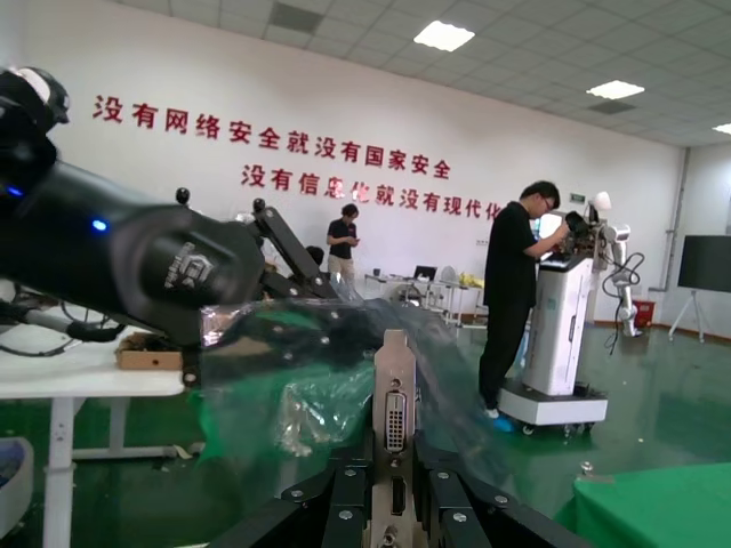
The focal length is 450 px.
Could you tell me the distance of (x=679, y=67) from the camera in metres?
5.255

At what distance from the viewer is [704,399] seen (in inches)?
157.73

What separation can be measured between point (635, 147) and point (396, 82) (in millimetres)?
4442

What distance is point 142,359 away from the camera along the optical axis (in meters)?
1.278

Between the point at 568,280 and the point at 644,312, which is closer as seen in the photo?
the point at 568,280

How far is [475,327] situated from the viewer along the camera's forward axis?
5.798m

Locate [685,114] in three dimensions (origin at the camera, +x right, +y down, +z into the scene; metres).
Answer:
(4.676, -2.389, 6.506)

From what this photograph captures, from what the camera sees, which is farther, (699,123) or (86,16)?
(699,123)

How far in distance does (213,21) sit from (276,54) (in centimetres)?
86.4

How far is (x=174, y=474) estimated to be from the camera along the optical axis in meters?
1.990

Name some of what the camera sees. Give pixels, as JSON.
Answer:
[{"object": "crinkly translucent packaging", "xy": [308, 383]}, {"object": "graphics card", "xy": [393, 441]}]

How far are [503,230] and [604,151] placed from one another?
19.294ft

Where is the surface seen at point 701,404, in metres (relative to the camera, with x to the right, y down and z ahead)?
(2.901, 1.111, 3.843)

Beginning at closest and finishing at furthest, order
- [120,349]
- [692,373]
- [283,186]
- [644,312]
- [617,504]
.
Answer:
[617,504] → [120,349] → [692,373] → [283,186] → [644,312]

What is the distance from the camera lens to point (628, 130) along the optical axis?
7398 millimetres

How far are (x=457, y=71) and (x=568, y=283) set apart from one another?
440.5 centimetres

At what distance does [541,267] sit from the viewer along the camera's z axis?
2960 mm

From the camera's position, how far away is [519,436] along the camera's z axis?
110.65 inches
